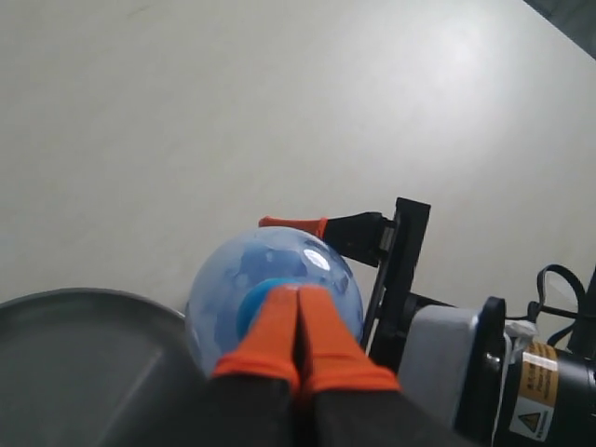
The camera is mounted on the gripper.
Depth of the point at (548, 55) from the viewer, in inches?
24.7 in

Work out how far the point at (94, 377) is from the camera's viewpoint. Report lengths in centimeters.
32.6 cm

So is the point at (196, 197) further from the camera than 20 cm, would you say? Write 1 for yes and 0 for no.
1

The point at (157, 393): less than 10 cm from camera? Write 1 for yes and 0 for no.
0

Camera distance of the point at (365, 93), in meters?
0.504 m

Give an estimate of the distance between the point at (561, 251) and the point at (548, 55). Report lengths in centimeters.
28.7 cm

